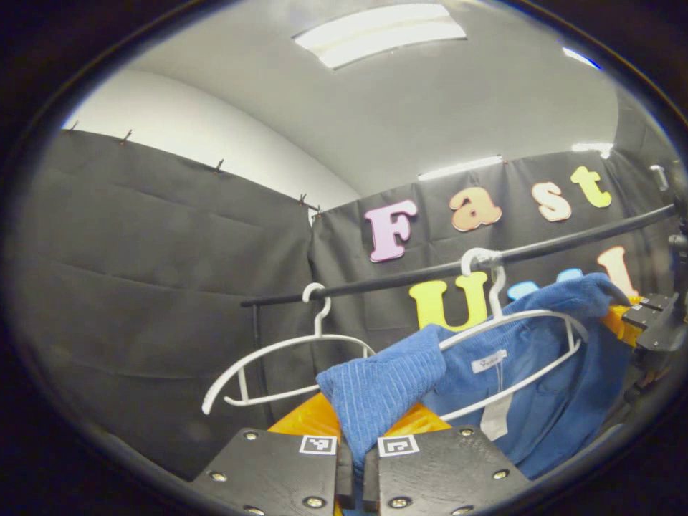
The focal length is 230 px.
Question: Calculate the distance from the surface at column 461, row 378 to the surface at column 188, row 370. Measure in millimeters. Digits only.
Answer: 991

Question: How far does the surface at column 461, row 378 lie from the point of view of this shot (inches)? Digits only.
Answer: 8.2

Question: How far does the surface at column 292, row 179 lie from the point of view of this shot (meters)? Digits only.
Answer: 2.026

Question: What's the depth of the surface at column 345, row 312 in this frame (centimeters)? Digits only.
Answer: 113.3

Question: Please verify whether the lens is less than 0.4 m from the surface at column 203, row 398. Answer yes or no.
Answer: no

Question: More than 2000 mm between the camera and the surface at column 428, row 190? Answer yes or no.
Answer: no

